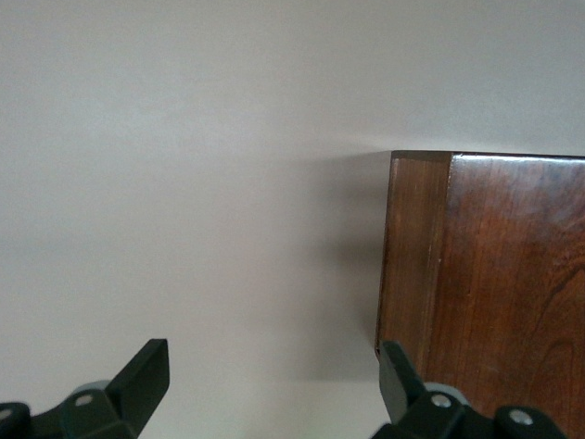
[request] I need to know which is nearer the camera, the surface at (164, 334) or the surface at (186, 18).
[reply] The surface at (186, 18)
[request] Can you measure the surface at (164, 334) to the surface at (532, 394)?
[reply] 21.5 inches
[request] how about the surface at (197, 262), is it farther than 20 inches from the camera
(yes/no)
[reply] Yes
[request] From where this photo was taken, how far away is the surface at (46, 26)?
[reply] 20.8 inches
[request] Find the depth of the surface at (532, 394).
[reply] 16.2 inches
